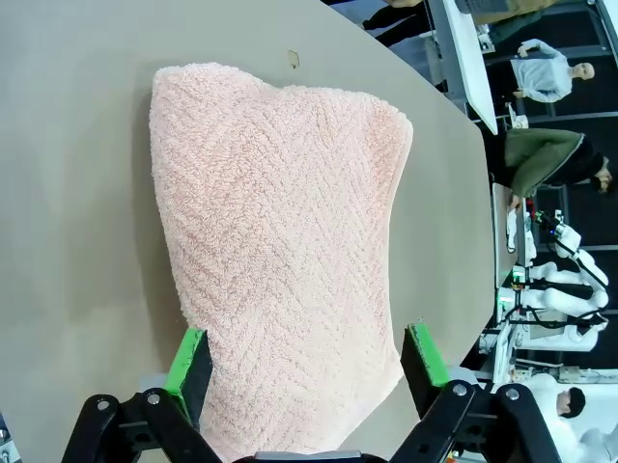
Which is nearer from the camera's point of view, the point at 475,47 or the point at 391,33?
the point at 475,47

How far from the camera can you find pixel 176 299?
0.20m

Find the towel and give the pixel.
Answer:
[281, 242]

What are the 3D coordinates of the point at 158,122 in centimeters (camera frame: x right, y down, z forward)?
(-8.1, -6.3, 17.2)

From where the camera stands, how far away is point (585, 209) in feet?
11.59

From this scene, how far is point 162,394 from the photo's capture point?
3.58 inches

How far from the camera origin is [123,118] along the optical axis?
0.575 ft

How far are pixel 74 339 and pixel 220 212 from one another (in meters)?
0.11

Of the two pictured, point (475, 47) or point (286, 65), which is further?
point (475, 47)

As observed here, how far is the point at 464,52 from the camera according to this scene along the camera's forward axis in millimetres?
1019

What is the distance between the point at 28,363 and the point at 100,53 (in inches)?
6.92

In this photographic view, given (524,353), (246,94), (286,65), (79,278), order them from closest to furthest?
(79,278), (246,94), (286,65), (524,353)

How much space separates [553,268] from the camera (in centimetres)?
212.6

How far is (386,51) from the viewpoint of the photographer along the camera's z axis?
0.45m

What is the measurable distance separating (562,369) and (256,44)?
556.3 centimetres

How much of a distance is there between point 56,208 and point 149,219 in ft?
0.18

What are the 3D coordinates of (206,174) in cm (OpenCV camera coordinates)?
(-5.4, -3.3, 17.9)

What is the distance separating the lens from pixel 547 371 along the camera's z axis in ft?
12.99
